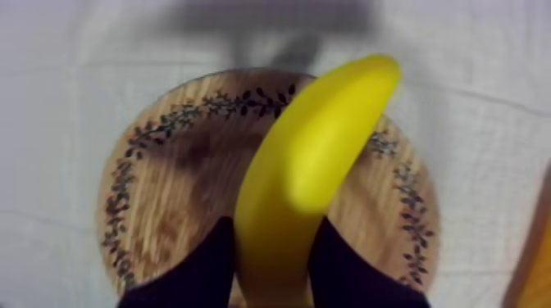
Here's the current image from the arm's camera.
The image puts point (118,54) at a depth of 232 mm.
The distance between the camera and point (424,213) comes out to 236 mm.
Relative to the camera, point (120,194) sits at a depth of 249 mm.
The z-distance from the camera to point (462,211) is 249 mm.
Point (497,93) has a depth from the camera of 227 mm.
